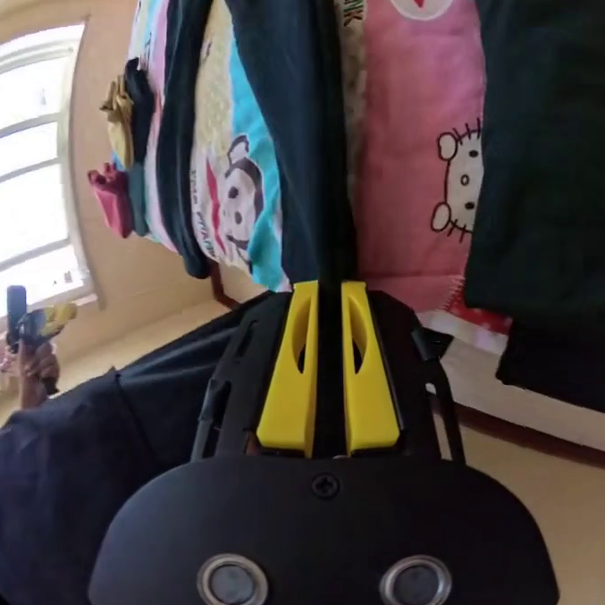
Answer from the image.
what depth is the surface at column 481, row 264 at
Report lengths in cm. 9.6
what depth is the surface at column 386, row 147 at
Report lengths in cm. 14.4
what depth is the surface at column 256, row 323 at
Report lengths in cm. 9.8
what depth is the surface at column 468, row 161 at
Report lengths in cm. 11.0
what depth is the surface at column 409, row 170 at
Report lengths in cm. 13.8
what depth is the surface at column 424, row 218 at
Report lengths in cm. 14.1
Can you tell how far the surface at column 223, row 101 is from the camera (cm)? 26.0
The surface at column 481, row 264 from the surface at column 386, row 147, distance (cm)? 10.5
